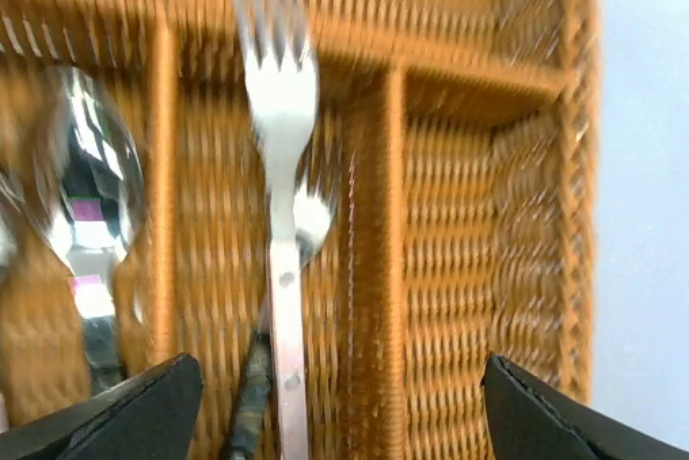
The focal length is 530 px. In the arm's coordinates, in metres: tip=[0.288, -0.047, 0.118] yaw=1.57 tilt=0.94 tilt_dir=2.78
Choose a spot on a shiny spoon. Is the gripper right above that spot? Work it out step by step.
Shiny spoon: at (87, 208)
Where the gripper would land: (257, 338)
Gap right in the image ≈ -0.066 m
Gap up in the image ≈ 0.050 m
Image right, in the arm's axes = (cos(yaw), sin(yaw)) = (cos(1.57), sin(1.57)) = (0.001, 1.000)
Image up, in the arm's axes = (-sin(yaw), cos(yaw)) = (-1.000, 0.001)
Move = gap right × image right + gap up × image up = -0.066 × (0.001, 1.000) + 0.050 × (-1.000, 0.001) = (-0.050, -0.066) m
Target = tip + move = (0.288, -0.047) + (-0.050, -0.066) = (0.238, -0.113) m
Length of the move = √((-0.050)² + (-0.066)²) = 0.083 m
Lined up (within 0.02 m)? 0.083 ≥ 0.02, so no
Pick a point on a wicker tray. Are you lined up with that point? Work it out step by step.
Wicker tray: at (459, 76)
Where the gripper would land: (257, 338)
Gap right in the image ≈ 0.069 m
Gap up in the image ≈ 0.109 m
Image right, in the arm's axes = (cos(yaw), sin(yaw)) = (cos(1.57), sin(1.57)) = (0.001, 1.000)
Image up, in the arm's axes = (-sin(yaw), cos(yaw)) = (-1.000, 0.001)
Move = gap right × image right + gap up × image up = 0.069 × (0.001, 1.000) + 0.109 × (-1.000, 0.001) = (-0.109, 0.069) m
Target = tip + move = (0.288, -0.047) + (-0.109, 0.069) = (0.179, 0.022) m
Length of the move = √((-0.109)² + 0.069²) = 0.129 m
Lined up (within 0.02 m)? 0.129 ≥ 0.02, so no
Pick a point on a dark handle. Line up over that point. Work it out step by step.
Dark handle: at (247, 421)
Where the gripper would land: (257, 338)
Gap right in the image ≈ -0.005 m
Gap up in the image ≈ -0.035 m
Image right, in the arm's axes = (cos(yaw), sin(yaw)) = (cos(1.57), sin(1.57)) = (0.001, 1.000)
Image up, in the arm's axes = (-sin(yaw), cos(yaw)) = (-1.000, 0.001)
Move = gap right × image right + gap up × image up = -0.005 × (0.001, 1.000) + (-0.035) × (-1.000, 0.001) = (0.035, -0.005) m
Target = tip + move = (0.288, -0.047) + (0.035, -0.005) = (0.323, -0.052) m
Length of the move = √(0.035² + (-0.005)²) = 0.035 m
Lined up to begin with (within 0.02 m)? 0.035 ≥ 0.02, so no
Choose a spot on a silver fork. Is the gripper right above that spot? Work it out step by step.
Silver fork: at (280, 65)
Where the gripper would land: (257, 338)
Gap right in the image ≈ -0.005 m (measured in the arm's xy plane; from this camera angle, the point appears right of the landing spot)
Gap up in the image ≈ 0.100 m
Image right, in the arm's axes = (cos(yaw), sin(yaw)) = (cos(1.57), sin(1.57)) = (0.001, 1.000)
Image up, in the arm's axes = (-sin(yaw), cos(yaw)) = (-1.000, 0.001)
Move = gap right × image right + gap up × image up = -0.005 × (0.001, 1.000) + 0.100 × (-1.000, 0.001) = (-0.100, -0.005) m
Target = tip + move = (0.288, -0.047) + (-0.100, -0.005) = (0.188, -0.052) m
Length of the move = √((-0.100)² + (-0.005)²) = 0.100 m
Lined up (within 0.02 m)? 0.100 ≥ 0.02, so no
